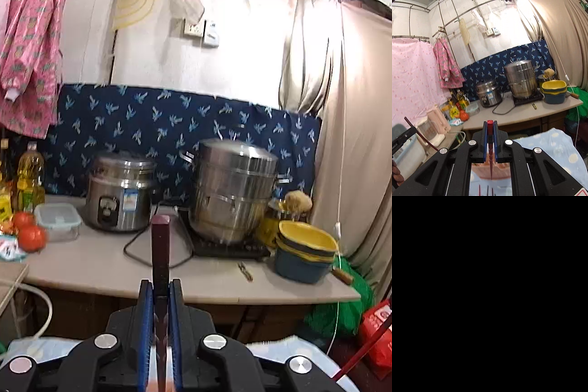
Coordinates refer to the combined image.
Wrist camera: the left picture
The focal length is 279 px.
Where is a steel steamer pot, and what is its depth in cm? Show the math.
Location: (232, 193)
Edge pixels: (223, 245), (241, 141)
Span in pixels = sqrt((241 - 223)^2 + (245 - 141)^2) = 106 px
True span: about 34.3 cm
Distance = focal length * true span / span in pixels = 279 * 34.3 / 106 = 90.3 cm
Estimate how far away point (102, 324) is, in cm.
86.0
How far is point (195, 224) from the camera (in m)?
0.943
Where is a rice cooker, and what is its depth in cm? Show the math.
Location: (120, 193)
Edge pixels: (112, 232), (124, 155)
Span in pixels = sqrt((124 - 112)^2 + (232 - 155)^2) = 78 px
True span: about 26.4 cm
Distance = focal length * true span / span in pixels = 279 * 26.4 / 78 = 94.4 cm
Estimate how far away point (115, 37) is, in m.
1.057
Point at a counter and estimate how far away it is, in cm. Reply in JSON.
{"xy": [205, 274], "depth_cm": 80.7}
